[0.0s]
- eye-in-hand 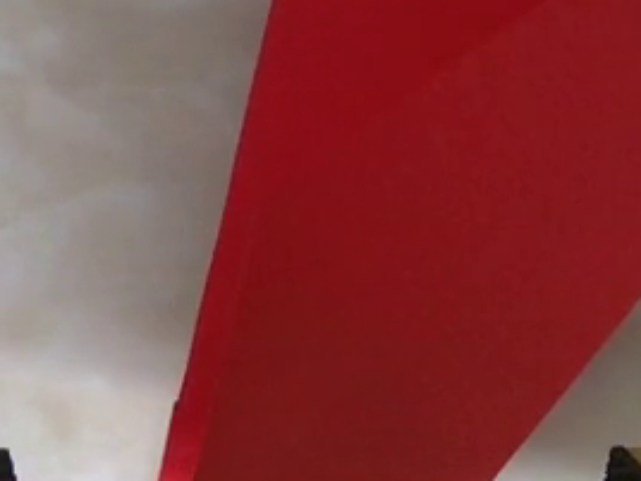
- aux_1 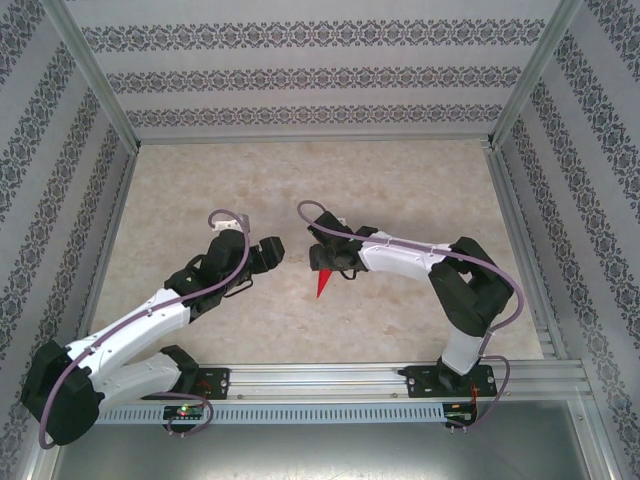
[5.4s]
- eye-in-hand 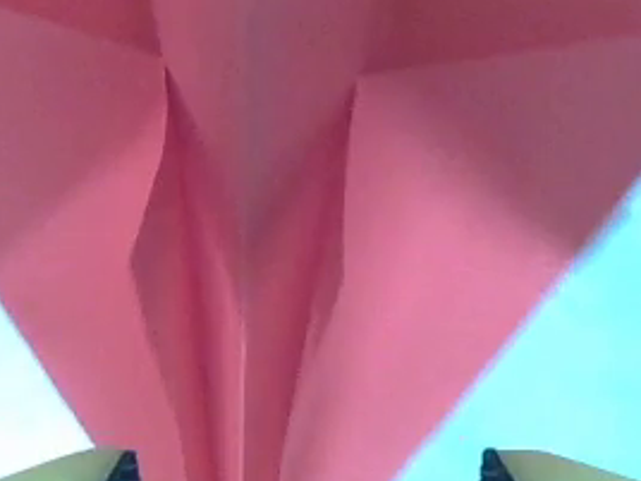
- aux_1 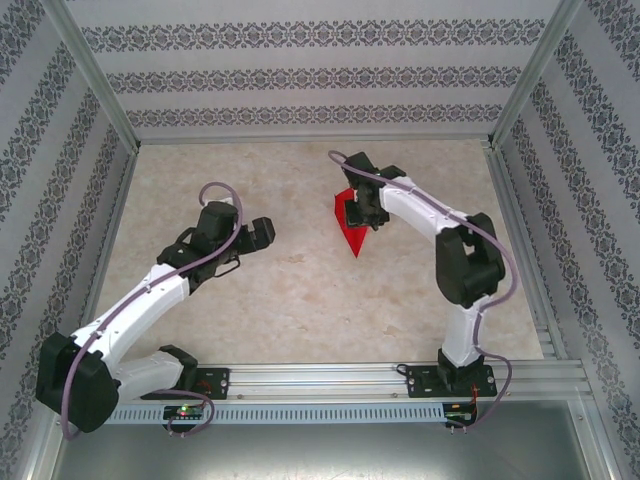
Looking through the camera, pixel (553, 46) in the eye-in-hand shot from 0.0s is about 11.9 cm away.
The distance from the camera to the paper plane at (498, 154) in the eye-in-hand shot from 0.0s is 12.3 cm.
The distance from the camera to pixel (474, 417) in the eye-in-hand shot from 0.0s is 12.9 cm.
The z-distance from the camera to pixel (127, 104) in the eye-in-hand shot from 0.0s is 13.4 cm.
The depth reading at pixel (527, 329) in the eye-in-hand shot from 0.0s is 12.6 cm.
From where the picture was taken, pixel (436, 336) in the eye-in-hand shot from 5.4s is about 12.9 cm away.
